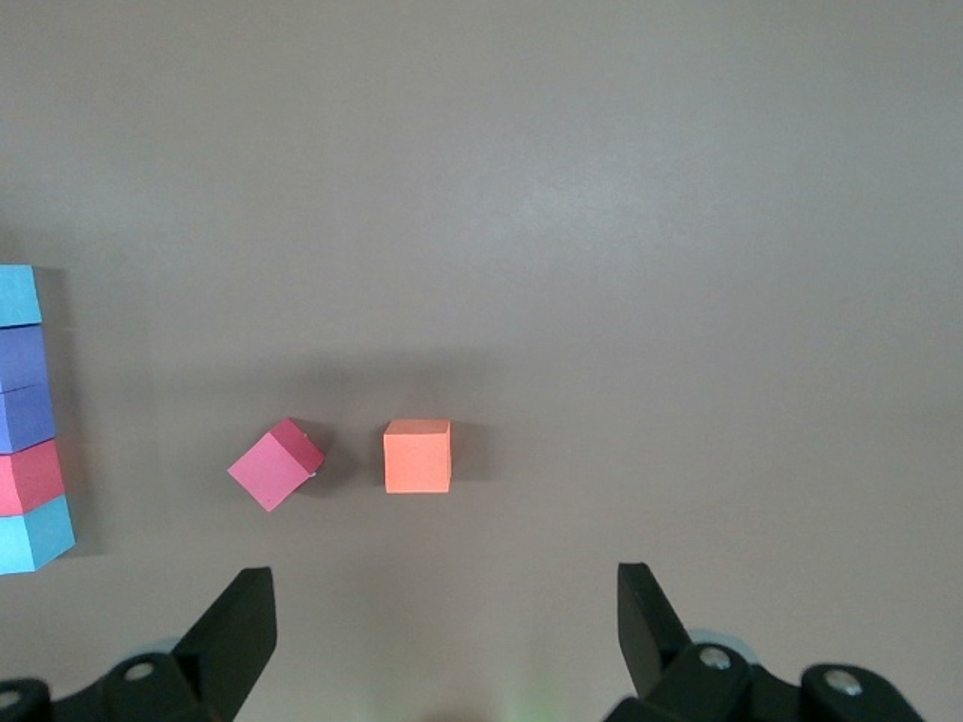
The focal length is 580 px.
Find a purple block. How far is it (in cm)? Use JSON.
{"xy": [21, 342], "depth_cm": 57.8}
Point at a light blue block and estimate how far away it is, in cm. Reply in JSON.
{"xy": [18, 286], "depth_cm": 57.2}
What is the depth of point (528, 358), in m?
0.611
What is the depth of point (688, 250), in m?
0.593
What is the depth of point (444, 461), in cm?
56.7
